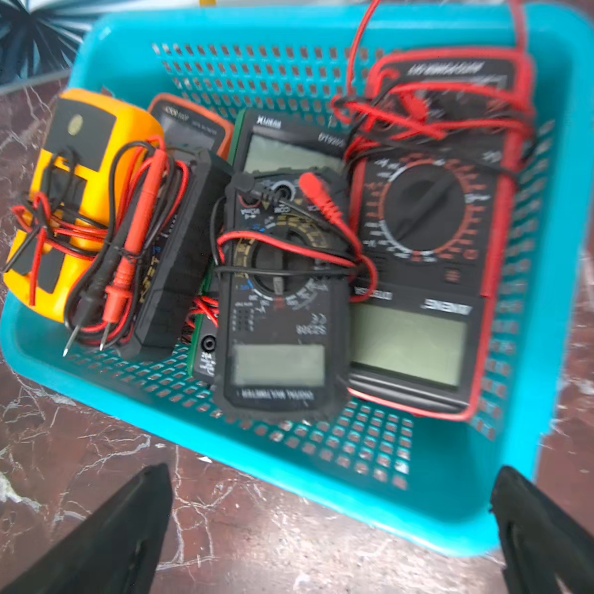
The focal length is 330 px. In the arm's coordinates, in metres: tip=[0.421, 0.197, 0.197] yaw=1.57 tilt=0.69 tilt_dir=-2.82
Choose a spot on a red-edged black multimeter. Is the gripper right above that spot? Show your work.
Red-edged black multimeter: at (430, 199)
Spot straight below the gripper: (381, 406)
Offset right in the image ≈ 0.036 m
Offset up in the image ≈ 0.112 m
Image right, in the arm's axes = (cos(yaw), sin(yaw)) = (cos(1.57), sin(1.57)) = (0.001, 1.000)
Image up, in the arm's axes = (-sin(yaw), cos(yaw)) = (-1.000, 0.001)
Move = offset right × image right + offset up × image up = 0.036 × (0.001, 1.000) + 0.112 × (-1.000, 0.001) = (-0.112, 0.036) m
New position = tip + move = (0.421, 0.197) + (-0.112, 0.036) = (0.309, 0.233) m
Distance to move = √((-0.112)² + 0.036²) = 0.118 m
Lined up (within 0.02 m)? 0.118 ≥ 0.02, so no
